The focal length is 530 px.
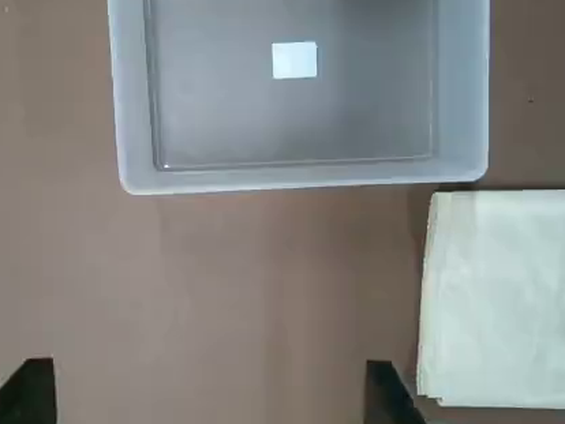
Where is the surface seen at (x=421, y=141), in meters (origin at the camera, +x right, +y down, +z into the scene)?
(0.146, -0.076, 0.574)

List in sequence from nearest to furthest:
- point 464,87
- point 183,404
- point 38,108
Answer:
point 464,87
point 38,108
point 183,404

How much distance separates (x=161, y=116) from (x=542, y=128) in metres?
0.403

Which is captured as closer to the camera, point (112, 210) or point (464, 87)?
point (464, 87)

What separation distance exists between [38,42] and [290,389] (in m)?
0.467

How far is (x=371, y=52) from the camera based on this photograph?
1.823ft

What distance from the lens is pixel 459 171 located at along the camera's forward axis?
49.0 centimetres

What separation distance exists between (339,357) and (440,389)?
0.379ft

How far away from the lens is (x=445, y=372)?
600 mm

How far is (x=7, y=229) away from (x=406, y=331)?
0.454 m

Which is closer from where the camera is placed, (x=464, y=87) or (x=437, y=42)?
(x=464, y=87)

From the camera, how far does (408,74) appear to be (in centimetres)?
56.1

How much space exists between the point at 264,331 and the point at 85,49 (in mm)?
361

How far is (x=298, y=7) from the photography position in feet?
1.784

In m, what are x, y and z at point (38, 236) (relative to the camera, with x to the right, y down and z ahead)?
(-0.268, 0.027, 0.563)

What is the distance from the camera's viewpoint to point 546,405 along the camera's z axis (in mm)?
612

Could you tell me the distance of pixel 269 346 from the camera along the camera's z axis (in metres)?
0.595

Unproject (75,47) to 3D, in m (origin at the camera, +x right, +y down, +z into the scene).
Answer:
(-0.218, -0.174, 0.537)

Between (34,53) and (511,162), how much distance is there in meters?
0.519

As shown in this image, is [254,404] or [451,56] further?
[254,404]

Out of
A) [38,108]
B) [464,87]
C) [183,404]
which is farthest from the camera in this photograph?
[183,404]

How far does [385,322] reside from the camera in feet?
1.963

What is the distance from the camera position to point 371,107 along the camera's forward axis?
0.564m
